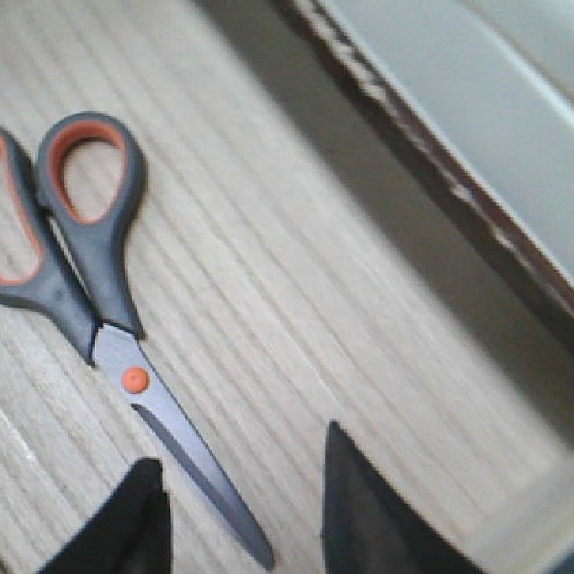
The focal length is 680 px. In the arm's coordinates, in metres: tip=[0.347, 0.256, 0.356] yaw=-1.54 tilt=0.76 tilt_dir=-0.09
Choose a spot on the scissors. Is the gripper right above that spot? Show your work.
Scissors: at (95, 312)
Going straight down, the gripper lands at: (215, 556)
Error right in the image ≈ -0.044 m
Error up in the image ≈ 0.084 m
Image right, in the arm's axes = (cos(yaw), sin(yaw)) = (cos(-1.54), sin(-1.54)) = (0.031, -1.000)
Image up, in the arm's axes = (-sin(yaw), cos(yaw)) = (1.000, 0.031)
Move = error right × image right + error up × image up = -0.044 × (0.031, -1.000) + 0.084 × (1.000, 0.031) = (0.083, 0.047) m
Goal = tip + move = (0.347, 0.256) + (0.083, 0.047) = (0.430, 0.303) m
Distance to move = √(0.083² + 0.047²) = 0.095 m
Lined up (within 0.02 m)? 0.095 ≥ 0.02, so no
